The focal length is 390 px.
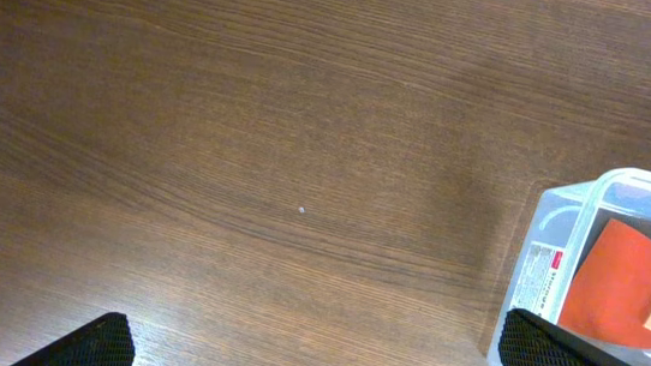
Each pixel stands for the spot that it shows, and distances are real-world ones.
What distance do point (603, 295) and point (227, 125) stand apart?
1.146 ft

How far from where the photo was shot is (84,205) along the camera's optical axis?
0.38 metres

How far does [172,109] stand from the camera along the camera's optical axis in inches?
14.58

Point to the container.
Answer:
(583, 192)

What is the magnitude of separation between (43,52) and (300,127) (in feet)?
0.90

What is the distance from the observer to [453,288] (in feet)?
1.11

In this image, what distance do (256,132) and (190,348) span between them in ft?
0.70

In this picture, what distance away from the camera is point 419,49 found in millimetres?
350

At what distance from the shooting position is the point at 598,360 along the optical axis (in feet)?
0.22

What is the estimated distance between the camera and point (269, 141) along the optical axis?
360 millimetres

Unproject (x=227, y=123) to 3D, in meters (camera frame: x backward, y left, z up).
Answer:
(-0.364, 0.091, 0.056)

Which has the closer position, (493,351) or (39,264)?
(493,351)

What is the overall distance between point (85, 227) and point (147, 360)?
14.2 centimetres

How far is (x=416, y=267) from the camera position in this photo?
1.122 ft

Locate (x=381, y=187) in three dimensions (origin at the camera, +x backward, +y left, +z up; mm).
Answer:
(-348, -49, -4)

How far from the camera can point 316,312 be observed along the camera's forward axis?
34.9 cm
